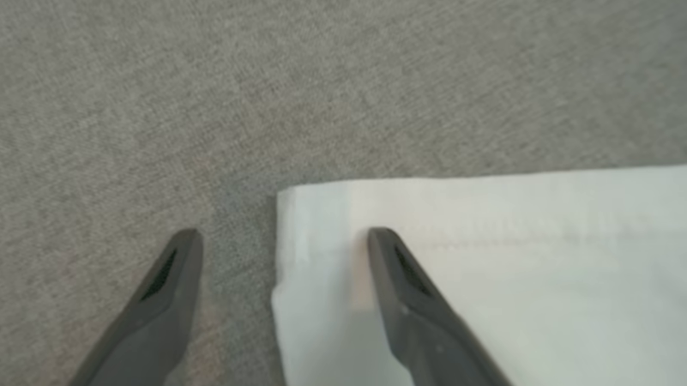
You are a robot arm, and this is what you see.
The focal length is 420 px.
viewer distance to the spot at (229,64) ... 123 millimetres
camera-to-sleeve located at (562,312) distance ... 116 millimetres
measured distance the spot at (64,105) to the sleeve located at (562,312) ... 150 millimetres
camera range to the spot at (6,27) ... 120 millimetres
Distance (the spot at (210,370), the spot at (39,155)) ... 77 millimetres
depth reading for the spot at (39,155) ... 110 millimetres
